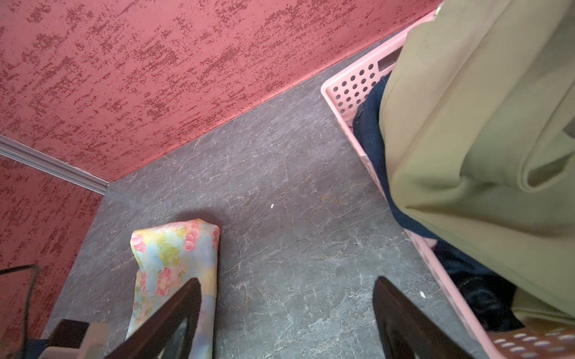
Pointing the TCP at the pink basket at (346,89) means moving it in the image up.
Taken left-right from the claw, the pink basket is located 10 cm right.
Ignoring sideways offset, the pink basket is ahead of the fingertips along the gripper's axis by 29 cm.
